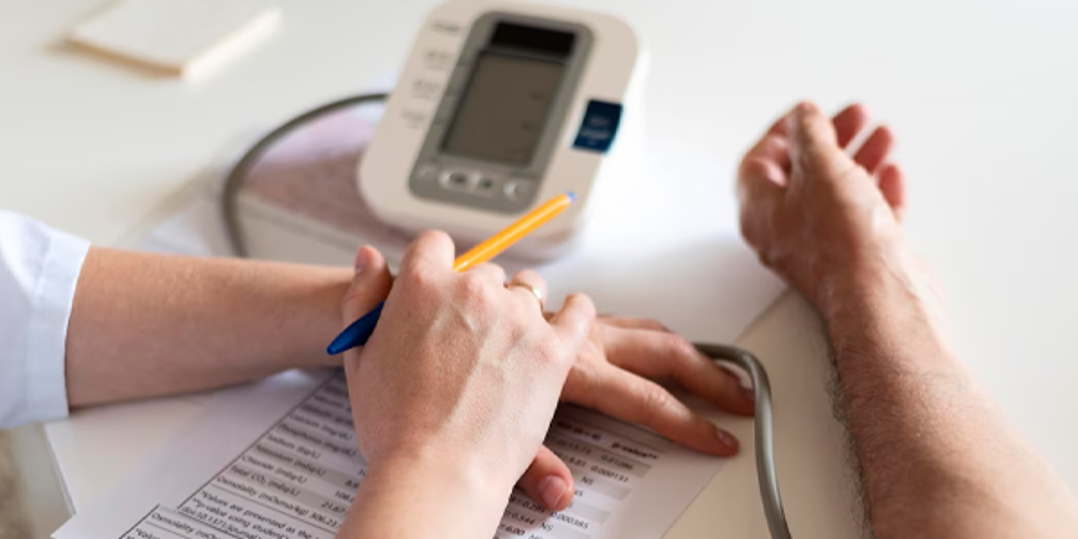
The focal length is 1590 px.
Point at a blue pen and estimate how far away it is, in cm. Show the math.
Position in the image: (459, 265)
Edges: (326, 351), (574, 194)
Size in pixels = √((574 - 326)² + (351 - 194)²) = 294 px
Physical size ≈ 14.4 cm
Distance = focal length · physical size / size in pixels = 1590 · 14.4 / 294 = 77.9 cm
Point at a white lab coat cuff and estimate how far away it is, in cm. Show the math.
Position in the image: (53, 326)
Edges: (40, 419), (65, 234)
Size in pixels = √((65 - 40)² + (419 - 234)²) = 187 px
Physical size ≈ 8.9 cm
Distance = focal length · physical size / size in pixels = 1590 · 8.9 / 187 = 75.7 cm
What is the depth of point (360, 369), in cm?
72.1
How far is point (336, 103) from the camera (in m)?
0.96
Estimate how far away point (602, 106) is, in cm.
87.1
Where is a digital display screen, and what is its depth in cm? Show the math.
Position in the image: (503, 108)
Edges: (468, 155), (541, 60)
Size in pixels = √((541 - 468)² + (155 - 60)²) = 120 px
Physical size ≈ 6.7 cm
Distance = focal length · physical size / size in pixels = 1590 · 6.7 / 120 = 88.8 cm
